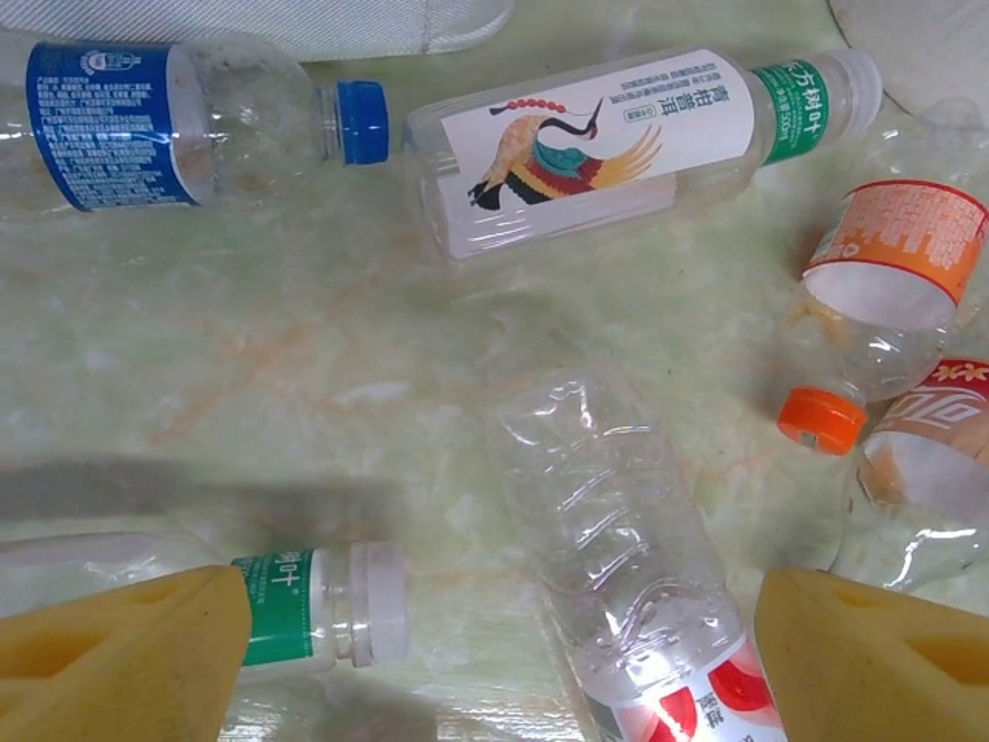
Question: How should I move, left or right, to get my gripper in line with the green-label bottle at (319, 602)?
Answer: left

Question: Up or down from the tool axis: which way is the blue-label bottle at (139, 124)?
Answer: up

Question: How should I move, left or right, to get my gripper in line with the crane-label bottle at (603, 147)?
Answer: right

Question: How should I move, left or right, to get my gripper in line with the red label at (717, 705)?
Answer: right

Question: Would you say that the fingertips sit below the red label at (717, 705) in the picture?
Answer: no

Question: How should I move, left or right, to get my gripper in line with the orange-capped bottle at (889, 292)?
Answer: right

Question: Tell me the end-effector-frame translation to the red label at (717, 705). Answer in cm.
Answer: 7.2 right / 12.1 down / 5.2 forward

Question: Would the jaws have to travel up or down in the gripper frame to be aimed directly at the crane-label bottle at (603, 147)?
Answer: up

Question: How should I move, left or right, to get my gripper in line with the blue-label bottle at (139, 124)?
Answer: left

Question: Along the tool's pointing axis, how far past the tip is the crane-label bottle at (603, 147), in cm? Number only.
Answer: 15.7

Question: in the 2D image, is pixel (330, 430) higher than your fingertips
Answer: yes

